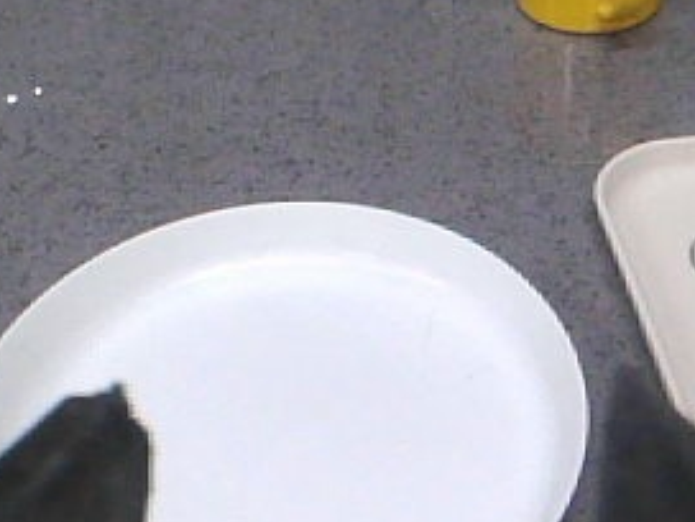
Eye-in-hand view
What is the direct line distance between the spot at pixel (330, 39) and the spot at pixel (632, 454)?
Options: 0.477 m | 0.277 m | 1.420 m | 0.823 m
0.477 m
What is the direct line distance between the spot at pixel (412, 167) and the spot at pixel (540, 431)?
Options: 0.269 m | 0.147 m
0.147 m
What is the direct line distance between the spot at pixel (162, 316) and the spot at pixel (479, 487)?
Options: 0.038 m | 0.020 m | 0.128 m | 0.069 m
0.128 m
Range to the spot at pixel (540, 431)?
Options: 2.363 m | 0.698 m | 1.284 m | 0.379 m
0.379 m
